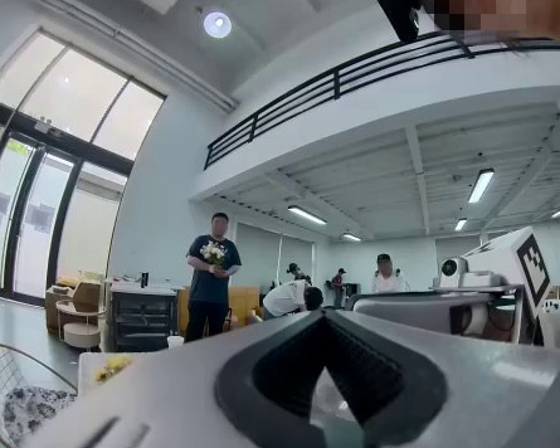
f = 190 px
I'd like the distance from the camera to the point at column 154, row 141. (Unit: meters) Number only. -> 3.291
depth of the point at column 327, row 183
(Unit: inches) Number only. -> 117.0
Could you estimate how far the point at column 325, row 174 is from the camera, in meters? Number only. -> 2.719
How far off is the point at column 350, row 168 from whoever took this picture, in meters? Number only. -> 2.434
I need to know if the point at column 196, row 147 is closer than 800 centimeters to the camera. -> Yes.
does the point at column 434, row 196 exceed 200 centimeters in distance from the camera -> Yes.
